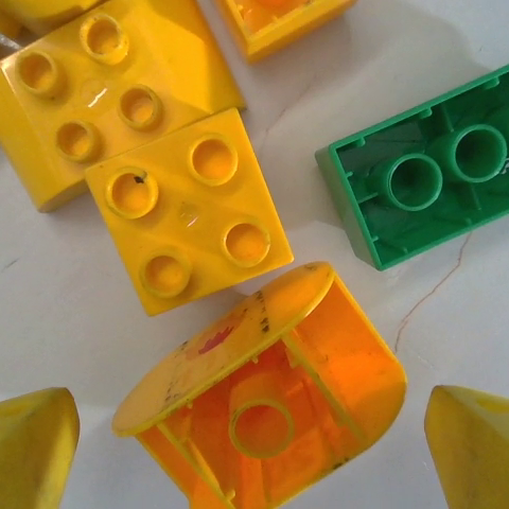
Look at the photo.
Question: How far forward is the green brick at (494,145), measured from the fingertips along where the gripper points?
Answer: 0.028 meters.

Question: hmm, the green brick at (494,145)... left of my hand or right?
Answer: Right.

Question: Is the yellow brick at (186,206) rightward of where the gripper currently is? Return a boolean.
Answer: False

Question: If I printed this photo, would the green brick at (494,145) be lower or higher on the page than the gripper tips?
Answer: Higher.

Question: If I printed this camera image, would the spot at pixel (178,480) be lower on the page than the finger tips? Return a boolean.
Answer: True.

